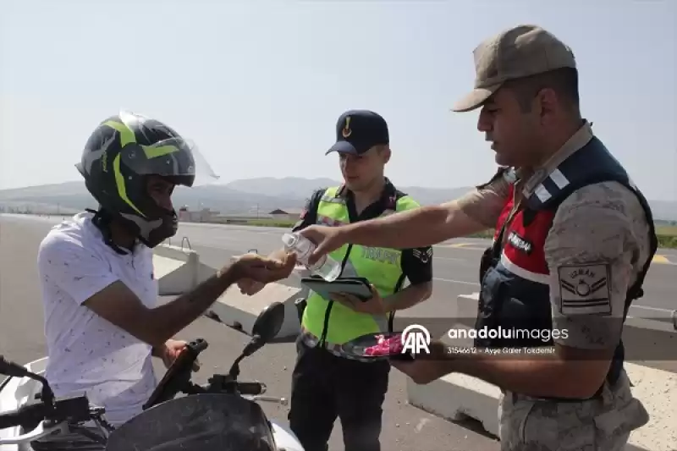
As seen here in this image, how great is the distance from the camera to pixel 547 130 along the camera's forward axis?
212 cm

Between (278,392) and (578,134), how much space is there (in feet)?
15.6

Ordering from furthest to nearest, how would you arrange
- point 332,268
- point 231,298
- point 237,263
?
point 231,298 > point 332,268 > point 237,263

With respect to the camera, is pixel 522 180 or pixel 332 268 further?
pixel 332 268

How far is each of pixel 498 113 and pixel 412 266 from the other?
167 centimetres

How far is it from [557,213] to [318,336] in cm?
198

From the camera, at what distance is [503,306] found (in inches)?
85.0

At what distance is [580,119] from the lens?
216 centimetres

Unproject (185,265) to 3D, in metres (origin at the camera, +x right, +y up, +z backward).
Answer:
(-2.95, -0.77, -11.69)

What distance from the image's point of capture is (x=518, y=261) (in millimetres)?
2111

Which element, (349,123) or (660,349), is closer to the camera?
(349,123)

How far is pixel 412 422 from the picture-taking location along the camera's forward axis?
17.3 ft

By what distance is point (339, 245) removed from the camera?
3.51 metres

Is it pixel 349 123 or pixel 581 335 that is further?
pixel 349 123

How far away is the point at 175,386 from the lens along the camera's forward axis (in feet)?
7.38

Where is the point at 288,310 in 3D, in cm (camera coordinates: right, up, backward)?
(-68, -115, -816)

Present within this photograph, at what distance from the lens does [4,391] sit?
2877 millimetres

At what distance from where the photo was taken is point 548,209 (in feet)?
6.55

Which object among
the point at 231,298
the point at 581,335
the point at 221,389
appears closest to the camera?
the point at 581,335

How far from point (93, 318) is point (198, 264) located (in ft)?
31.4

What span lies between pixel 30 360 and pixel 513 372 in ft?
22.5

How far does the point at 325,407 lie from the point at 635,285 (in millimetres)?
2107

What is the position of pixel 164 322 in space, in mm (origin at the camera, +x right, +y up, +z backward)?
(-689, -385, -2398)
